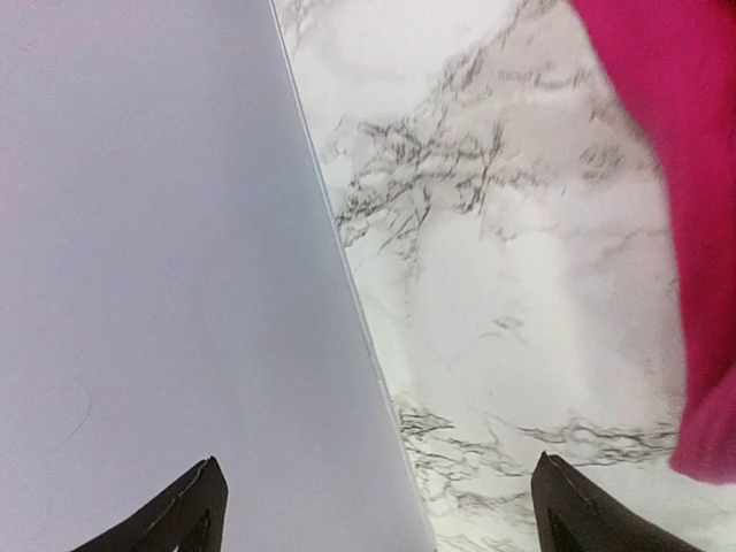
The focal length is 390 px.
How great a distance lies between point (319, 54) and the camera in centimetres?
18.9

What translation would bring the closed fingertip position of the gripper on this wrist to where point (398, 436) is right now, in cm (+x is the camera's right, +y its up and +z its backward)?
(1.3, -3.8, -12.8)

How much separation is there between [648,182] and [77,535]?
0.276 meters

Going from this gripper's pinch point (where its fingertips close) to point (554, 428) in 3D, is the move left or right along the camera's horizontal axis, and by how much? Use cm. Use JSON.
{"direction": "right", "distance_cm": 7.3}

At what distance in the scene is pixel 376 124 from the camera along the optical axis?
17.3 centimetres

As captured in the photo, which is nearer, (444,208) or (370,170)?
(444,208)

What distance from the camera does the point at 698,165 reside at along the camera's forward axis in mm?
77

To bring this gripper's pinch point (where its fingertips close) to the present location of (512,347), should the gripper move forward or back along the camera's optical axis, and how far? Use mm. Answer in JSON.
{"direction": "forward", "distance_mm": 56}

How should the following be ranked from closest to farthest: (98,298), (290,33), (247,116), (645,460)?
(645,460)
(98,298)
(290,33)
(247,116)

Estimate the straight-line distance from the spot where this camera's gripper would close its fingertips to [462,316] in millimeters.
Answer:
89

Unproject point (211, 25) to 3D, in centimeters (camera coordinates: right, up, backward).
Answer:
(-12.4, 19.4, -23.0)

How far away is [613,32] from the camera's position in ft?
0.276

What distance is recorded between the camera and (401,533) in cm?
23.4

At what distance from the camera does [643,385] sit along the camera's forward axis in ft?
0.359

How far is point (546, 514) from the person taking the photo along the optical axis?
8.2 cm

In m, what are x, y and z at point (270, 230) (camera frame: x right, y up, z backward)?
(-0.063, 0.032, -0.226)

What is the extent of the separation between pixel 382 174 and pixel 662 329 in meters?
0.135

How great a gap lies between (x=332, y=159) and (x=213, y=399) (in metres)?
0.143

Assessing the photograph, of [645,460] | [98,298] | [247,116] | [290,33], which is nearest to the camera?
[645,460]

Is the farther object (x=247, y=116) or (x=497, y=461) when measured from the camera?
(x=247, y=116)

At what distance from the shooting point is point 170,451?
0.165 metres

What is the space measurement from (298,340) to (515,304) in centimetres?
13.0

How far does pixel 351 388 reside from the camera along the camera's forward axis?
236 millimetres

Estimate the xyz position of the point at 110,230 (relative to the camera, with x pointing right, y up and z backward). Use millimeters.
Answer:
(-140, 28, -171)

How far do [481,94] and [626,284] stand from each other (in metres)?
0.085

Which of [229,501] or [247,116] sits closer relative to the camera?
[229,501]

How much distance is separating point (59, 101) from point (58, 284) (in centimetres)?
11.2
